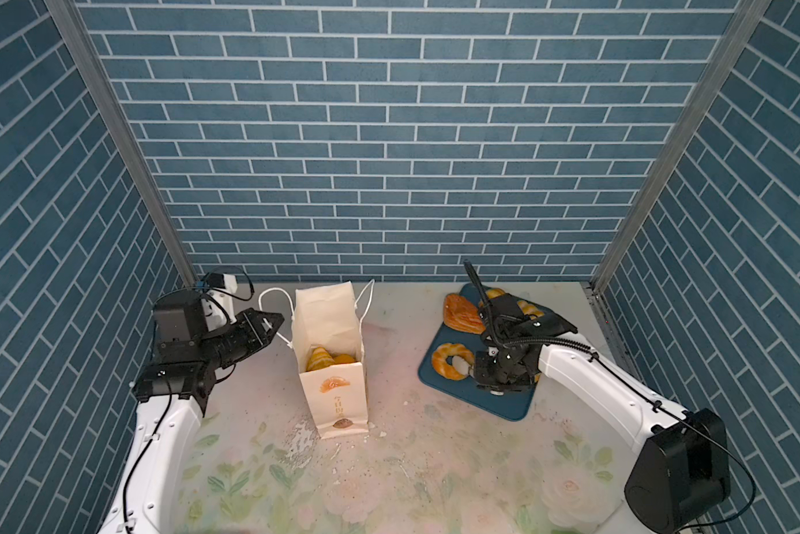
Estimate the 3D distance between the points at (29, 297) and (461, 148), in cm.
87.5
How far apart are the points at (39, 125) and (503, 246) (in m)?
1.038
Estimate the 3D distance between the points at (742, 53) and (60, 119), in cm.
126.1
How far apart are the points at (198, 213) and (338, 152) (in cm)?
41.7
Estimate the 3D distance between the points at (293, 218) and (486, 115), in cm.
52.7
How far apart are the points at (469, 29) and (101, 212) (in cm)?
80.7
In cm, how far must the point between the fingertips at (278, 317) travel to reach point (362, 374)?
18.3
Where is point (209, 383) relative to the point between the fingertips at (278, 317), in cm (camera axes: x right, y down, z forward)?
-4.7, 9.0, -19.8
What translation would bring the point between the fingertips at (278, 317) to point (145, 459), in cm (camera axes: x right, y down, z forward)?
-6.9, 15.6, -31.3
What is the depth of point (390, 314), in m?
1.183
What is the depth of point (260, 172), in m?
1.015
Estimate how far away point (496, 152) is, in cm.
97.1
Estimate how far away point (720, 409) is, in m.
0.828
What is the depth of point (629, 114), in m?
0.913
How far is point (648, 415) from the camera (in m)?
0.481
